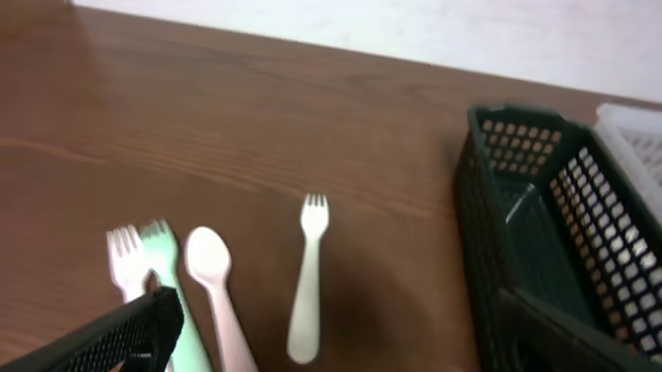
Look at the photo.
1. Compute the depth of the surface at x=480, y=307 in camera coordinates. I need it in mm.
262 mm.
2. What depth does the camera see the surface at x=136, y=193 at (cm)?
32.7 cm.
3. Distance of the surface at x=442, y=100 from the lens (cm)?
50.0 cm.
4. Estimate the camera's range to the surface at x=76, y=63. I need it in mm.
472 mm.
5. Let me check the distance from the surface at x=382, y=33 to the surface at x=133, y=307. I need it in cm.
56.3 cm.
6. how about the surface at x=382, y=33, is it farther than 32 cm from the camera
Yes.
